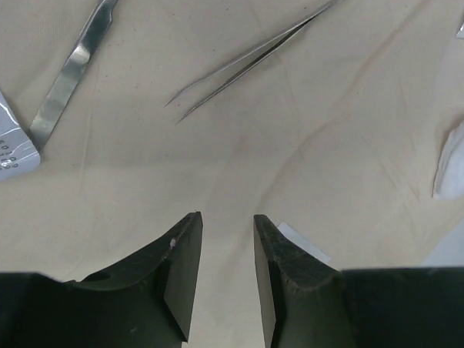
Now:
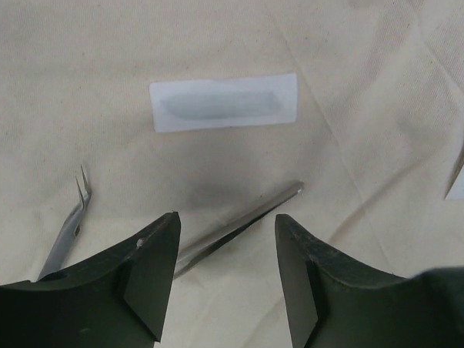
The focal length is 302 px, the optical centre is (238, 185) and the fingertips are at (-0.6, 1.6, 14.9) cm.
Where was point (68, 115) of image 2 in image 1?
out of view
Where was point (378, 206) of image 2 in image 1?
[404, 35]
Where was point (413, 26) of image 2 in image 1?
out of view
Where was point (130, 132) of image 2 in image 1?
out of view
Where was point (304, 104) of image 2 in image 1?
out of view
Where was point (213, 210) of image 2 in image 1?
[268, 10]
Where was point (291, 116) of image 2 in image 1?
out of view
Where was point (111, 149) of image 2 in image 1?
out of view
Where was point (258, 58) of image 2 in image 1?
out of view
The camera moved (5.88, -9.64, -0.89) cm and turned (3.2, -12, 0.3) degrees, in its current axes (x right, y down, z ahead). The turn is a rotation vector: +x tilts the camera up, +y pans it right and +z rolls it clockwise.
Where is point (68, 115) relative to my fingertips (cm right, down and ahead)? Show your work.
Same point in image 1: out of view, so can't triangulate
Depth ≈ 14.1 cm
Right of the camera = (x − centre x) × depth / focal length = (68 − 238) × 14.1 / 302 = -7.9 cm
Down from the camera = (y − centre y) × depth / focal length = (115 − 185) × 14.1 / 302 = -3.3 cm
Offset = (right, down, depth) − fingertips = (-7.9, -3.3, 14.1) − (-0.6, 1.6, 14.9) = (-7.3, -4.9, -0.8) cm
Between the fingers? no
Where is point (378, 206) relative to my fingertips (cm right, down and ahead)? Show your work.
Same point in image 1: (404, 35)
Lens distortion: small
Without the rotation = (404, 35) rotated by (-3.2, 12, -0.3) degrees = (491, 33)
Shift in y = 33 − 206 = -173 px
Pixels from centre = 33 − 185 = -152 px
Depth = (focal length × move down − pixels from centre × move ahead) / shift = (302 × (-9.64) − (-152) × (-0.89)) / (-173) = (-2911.28 − 135.28) / (-173) = -3046.56 / (-173) = 17.6 cm
Right of the camera = (x − centre x) × depth / focal length = (378 − 238) × 17.6 / 302 = 8.2 cm
Down from the camera = (y − centre y) × depth / focal length = (206 − 185) × 17.6 / 302 = 1.2 cm
Offset = (right, down, depth) − fingertips = (8.2, 1.2, 17.6) − (-0.6, 1.6, 14.9) = (8.8, -0.4, 2.7) cm
Between the fingers? no
